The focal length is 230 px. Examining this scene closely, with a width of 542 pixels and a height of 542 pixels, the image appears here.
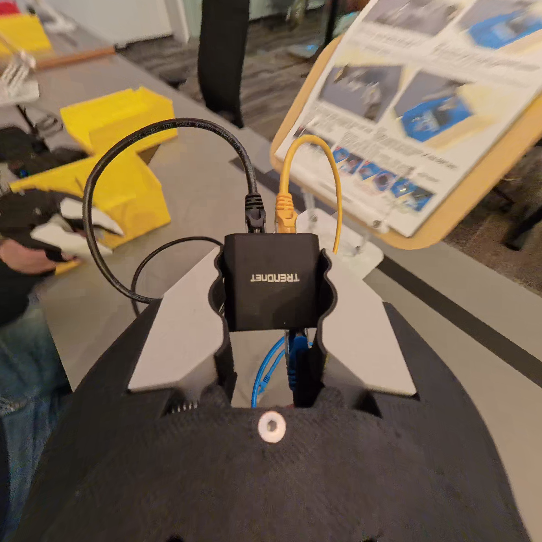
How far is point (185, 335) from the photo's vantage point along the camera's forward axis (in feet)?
0.25

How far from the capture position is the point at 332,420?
0.05 m

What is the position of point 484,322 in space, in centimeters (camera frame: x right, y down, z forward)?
(40.7, 9.8, 43.4)

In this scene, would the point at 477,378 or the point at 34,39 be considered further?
the point at 34,39

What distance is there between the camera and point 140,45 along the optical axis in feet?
12.54

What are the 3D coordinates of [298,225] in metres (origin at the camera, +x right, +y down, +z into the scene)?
(0.069, -0.113, 0.570)

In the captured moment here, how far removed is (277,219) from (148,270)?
45.4 cm

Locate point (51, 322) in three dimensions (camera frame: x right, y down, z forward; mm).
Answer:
(-415, 98, 429)

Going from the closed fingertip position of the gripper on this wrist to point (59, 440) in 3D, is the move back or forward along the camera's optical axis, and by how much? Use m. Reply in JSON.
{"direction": "back", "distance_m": 0.102}

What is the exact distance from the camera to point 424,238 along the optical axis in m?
0.32

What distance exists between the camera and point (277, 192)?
2.130 ft

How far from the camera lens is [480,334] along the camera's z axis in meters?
0.42

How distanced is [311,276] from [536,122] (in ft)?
1.18

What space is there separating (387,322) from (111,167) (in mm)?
729

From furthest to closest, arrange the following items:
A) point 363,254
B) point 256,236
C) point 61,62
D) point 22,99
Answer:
point 61,62, point 22,99, point 363,254, point 256,236

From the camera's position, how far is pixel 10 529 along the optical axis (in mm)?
298

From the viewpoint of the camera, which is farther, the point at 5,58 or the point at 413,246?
the point at 5,58

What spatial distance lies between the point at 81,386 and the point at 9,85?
1705 mm

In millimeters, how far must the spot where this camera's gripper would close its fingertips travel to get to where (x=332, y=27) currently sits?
1946

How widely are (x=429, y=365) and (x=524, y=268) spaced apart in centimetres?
193.9

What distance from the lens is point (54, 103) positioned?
998 mm

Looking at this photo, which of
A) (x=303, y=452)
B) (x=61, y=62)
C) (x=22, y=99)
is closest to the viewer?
(x=303, y=452)

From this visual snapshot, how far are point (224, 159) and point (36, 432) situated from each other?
761 mm

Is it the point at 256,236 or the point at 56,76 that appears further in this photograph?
the point at 56,76

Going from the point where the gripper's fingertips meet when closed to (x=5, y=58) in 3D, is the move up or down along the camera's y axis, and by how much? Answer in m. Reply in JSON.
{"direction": "up", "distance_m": 1.143}

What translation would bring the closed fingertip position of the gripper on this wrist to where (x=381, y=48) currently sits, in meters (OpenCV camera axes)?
(0.166, -0.322, 0.191)

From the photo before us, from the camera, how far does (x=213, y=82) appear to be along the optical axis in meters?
1.20
